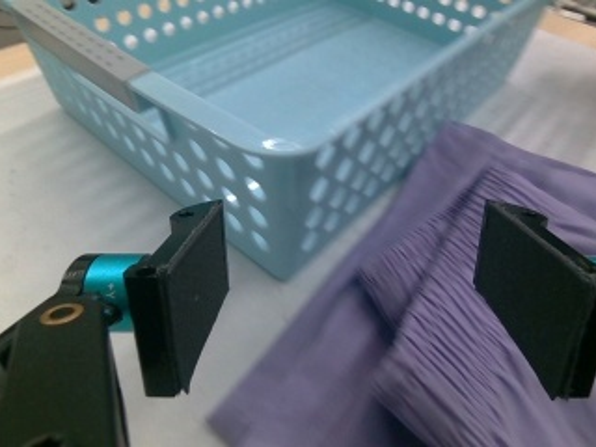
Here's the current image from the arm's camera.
Report the point-to-point distance between the surface at (410, 311) and the surface at (498, 250). Measure in cm. Leave out the unit.
5.6
Compute the depth of the surface at (472, 75) in camera coordinates. Measure in cm. Leave out the unit.
23.5
Estimate the distance that separates the surface at (121, 86) and the surface at (472, 75). Measure in cm. Leave out the unit.
19.2
Can you tell how far the surface at (233, 330) is from the camera? Measure in cm. Leave out the unit.
16.7
Which lies at the greater depth: the surface at (84, 105) or the surface at (498, 250)?
surface at (84, 105)
How far from the camera would you say the surface at (121, 86) is? Measure in cm. Leave out the unit.
15.1
Depth of the surface at (226, 176) from the viewer? Measure in cm. Leave out the unit.
15.6
